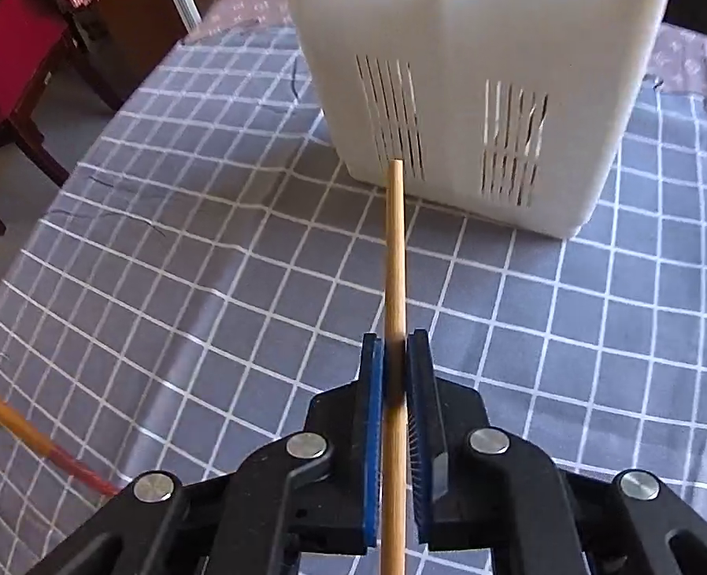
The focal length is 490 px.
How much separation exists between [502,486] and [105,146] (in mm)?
367

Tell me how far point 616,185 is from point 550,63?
0.130 metres

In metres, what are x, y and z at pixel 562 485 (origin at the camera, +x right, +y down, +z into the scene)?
(0.033, 0.033, 0.068)

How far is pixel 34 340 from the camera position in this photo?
266 mm

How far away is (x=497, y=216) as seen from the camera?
0.235 metres

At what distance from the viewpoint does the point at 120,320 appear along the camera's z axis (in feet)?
0.851

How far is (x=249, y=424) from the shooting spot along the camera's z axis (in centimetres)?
22.0

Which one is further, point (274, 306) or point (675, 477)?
point (274, 306)

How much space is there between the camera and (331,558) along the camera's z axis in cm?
18.6

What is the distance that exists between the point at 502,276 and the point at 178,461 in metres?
0.183

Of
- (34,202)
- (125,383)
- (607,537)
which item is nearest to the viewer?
(607,537)

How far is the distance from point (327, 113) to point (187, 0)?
1142 mm

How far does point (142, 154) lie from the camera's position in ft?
1.045

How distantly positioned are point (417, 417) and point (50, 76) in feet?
4.897

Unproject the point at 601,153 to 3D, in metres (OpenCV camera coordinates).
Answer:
(0.094, -0.050, 0.162)

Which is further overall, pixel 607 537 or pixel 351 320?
pixel 351 320

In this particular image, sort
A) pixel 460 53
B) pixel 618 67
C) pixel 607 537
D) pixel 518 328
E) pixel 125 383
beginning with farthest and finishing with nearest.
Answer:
pixel 125 383 → pixel 518 328 → pixel 460 53 → pixel 618 67 → pixel 607 537

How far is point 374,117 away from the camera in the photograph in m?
0.208

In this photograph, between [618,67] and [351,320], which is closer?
[618,67]

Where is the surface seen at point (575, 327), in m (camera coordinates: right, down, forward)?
(0.103, 0.020, 0.209)

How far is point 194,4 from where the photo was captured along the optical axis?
1085 mm

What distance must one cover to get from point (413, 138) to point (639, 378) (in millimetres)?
152

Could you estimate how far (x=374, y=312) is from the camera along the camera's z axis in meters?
0.233
